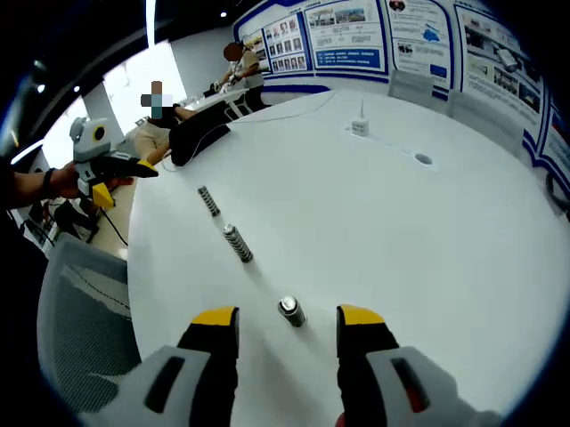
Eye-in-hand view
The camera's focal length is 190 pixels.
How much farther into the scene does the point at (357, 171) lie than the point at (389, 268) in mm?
125mm.
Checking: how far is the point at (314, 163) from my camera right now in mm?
344mm.
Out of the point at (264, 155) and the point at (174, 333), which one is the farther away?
The point at (264, 155).
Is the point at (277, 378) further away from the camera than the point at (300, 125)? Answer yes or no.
No.
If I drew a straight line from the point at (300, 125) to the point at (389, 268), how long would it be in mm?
462mm.
